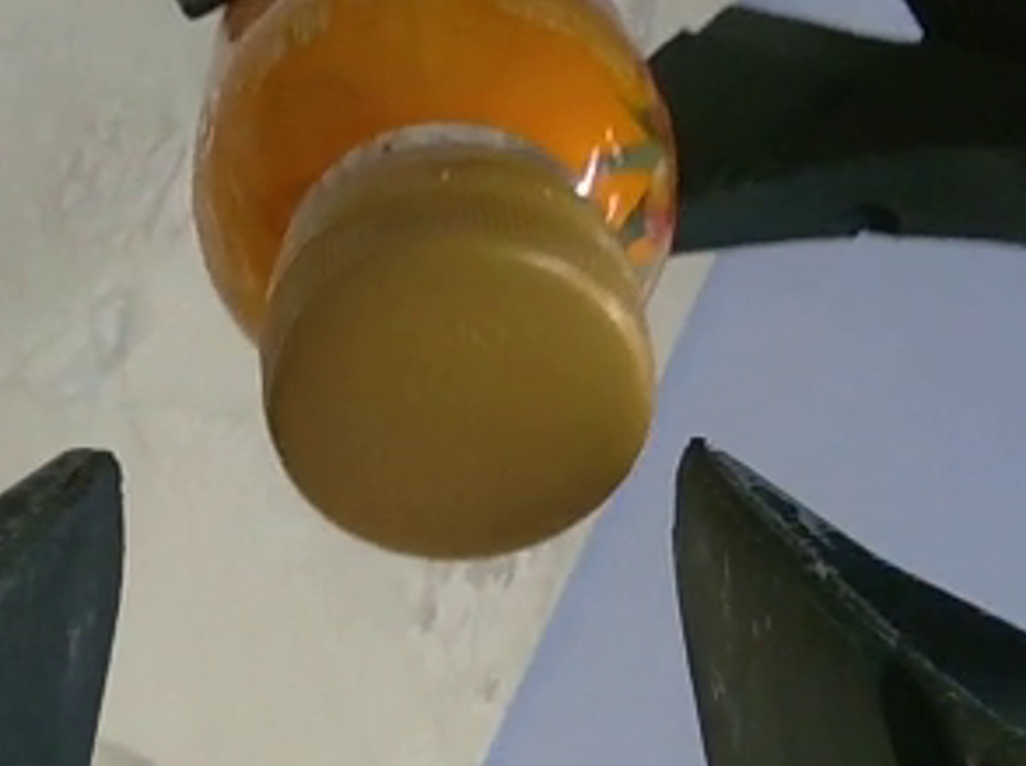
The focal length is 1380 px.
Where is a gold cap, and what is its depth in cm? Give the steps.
Pixel: (460, 379)
Edges: (458, 148), (458, 557)
Span in pixels = 557 − 148 = 409 px
Actual span ≈ 4.3 cm
Distance from the camera = focal length × actual span ÷ span in pixels = 1380 × 4.3 ÷ 409 = 14.5 cm
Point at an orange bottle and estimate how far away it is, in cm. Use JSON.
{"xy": [435, 145], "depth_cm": 14.0}
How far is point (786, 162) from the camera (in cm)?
20.4
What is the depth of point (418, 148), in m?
0.139
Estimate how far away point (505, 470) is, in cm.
13.8
